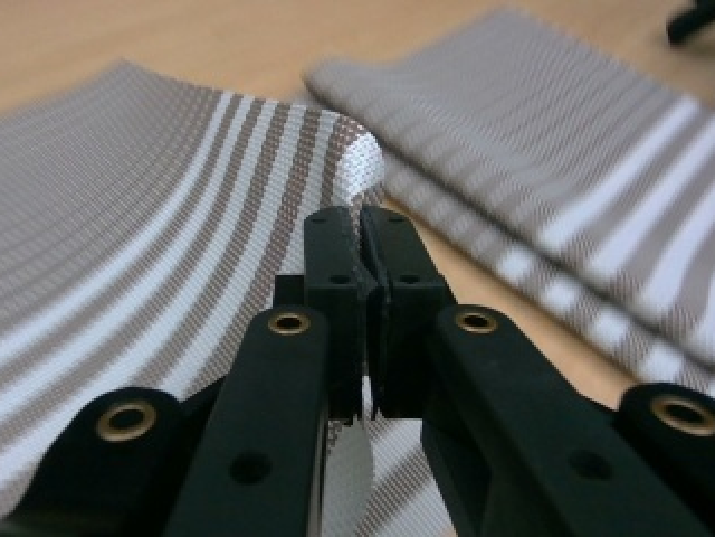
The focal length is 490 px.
The estimated distance from the spot at pixel (16,450) to the mat at (72,278) is 7.2 cm.
The 3D distance between the spot at pixel (579,106) and the spot at pixel (687,30) comes to 14.2 cm.
In the comparison between the spot at pixel (622,372) and the spot at pixel (16,450), the closer to the camera is the spot at pixel (16,450).
Seen from the camera, of the spot at pixel (235,79) and the mat at (72,278) the further one is the spot at pixel (235,79).
In camera coordinates, the spot at pixel (660,278) has a depth of 22.5 cm.
In camera coordinates, the spot at pixel (579,106) has a depth of 32.4 cm.
